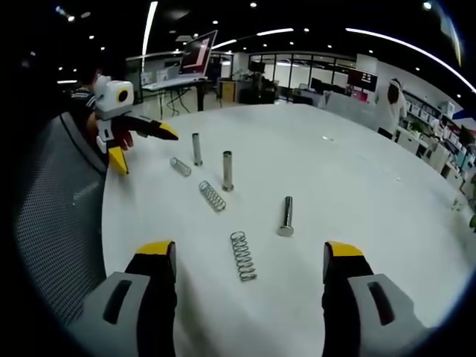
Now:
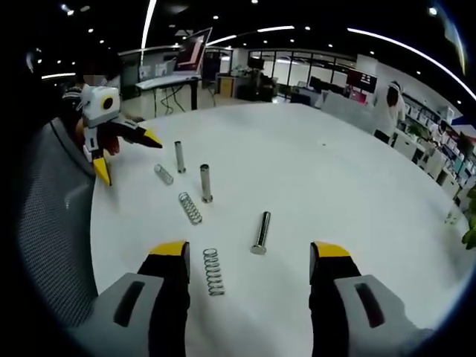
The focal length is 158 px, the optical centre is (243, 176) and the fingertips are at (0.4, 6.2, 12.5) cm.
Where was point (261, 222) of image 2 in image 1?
[285, 207]
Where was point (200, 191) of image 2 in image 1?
[220, 180]
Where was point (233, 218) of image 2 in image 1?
[256, 204]
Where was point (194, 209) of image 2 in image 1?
[216, 196]
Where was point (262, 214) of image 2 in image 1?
[284, 199]
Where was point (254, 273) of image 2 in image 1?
[281, 256]
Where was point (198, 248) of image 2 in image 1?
[224, 233]
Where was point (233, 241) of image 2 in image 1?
[259, 225]
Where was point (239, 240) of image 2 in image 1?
[265, 224]
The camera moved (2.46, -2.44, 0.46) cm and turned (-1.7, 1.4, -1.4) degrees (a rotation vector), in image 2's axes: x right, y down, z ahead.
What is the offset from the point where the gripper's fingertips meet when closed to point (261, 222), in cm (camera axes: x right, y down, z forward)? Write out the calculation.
Same point in image 1: (285, 207)
Lens distortion: small
With the camera's turn undone = (285, 207) rotated by (1.7, -1.4, 1.4) degrees = (280, 203)
Disparity in x = 280 - 261 = 19 px
Pixels from centre = 280 - 243 = 37 px
Depth = (focal length · move right - pixels from centre · move ahead) / disparity = (158 · 2.46 - 37 · 0.46) / 19 = (388.68 - 17.02) / 19 = 371.66 / 19 = 19.6 cm
Right of the camera ≈ 2.3 cm
Down from the camera ≈ 5.9 cm
From the fingertips = (right, down, depth) - fingertips = (2.3, 5.9, 19.6) - (0.4, 6.2, 12.5) = (1.9, -0.3, 7.1) cm
Would closing now pinch that exact spot? no
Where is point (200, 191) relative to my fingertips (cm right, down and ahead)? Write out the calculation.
Same point in image 1: (220, 180)
Lens distortion: too large to triangulate
Depth ≈ 23.9 cm
Right of the camera ≈ -6.8 cm
Down from the camera ≈ 2.3 cm
From the fingertips = (right, down, depth) - fingertips = (-6.8, 2.3, 23.9) - (0.4, 6.2, 12.5) = (-7.2, -3.9, 11.4) cm
Would closing now pinch that exact spot? no
